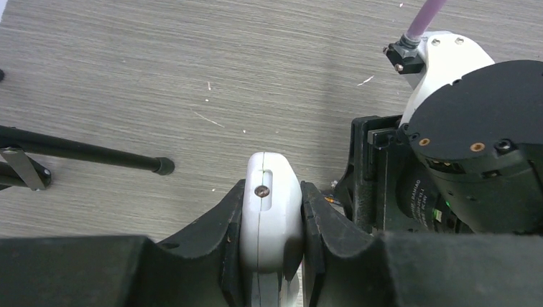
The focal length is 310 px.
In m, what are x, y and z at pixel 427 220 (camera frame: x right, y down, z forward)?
(0.099, 0.043, 0.194)

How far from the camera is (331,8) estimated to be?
39.2cm

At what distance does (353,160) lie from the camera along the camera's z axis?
254 mm

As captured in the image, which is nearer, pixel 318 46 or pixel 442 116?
pixel 442 116

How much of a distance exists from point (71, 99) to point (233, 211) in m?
0.32

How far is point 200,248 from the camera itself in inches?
2.85

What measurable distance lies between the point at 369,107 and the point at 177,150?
22.7 centimetres

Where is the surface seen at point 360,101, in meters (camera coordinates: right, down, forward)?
(0.107, -0.062, 0.368)

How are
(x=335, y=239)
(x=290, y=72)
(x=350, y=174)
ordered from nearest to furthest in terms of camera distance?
(x=335, y=239)
(x=350, y=174)
(x=290, y=72)

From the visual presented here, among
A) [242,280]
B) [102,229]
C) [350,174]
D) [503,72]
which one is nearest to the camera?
[242,280]

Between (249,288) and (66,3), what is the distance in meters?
0.42

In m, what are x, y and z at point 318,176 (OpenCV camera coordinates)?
(0.053, 0.026, 0.346)

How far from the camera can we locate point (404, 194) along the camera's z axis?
213mm

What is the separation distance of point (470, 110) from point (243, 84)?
27.3cm

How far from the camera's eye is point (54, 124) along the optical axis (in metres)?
0.34

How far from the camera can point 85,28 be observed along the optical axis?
361 mm

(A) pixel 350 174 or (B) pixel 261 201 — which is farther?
(A) pixel 350 174

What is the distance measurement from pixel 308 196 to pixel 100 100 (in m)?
0.31

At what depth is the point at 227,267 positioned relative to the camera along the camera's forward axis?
0.08m

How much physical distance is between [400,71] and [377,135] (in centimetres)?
4.7

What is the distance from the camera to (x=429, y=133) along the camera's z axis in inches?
5.01

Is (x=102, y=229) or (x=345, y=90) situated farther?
(x=345, y=90)

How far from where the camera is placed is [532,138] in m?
0.10
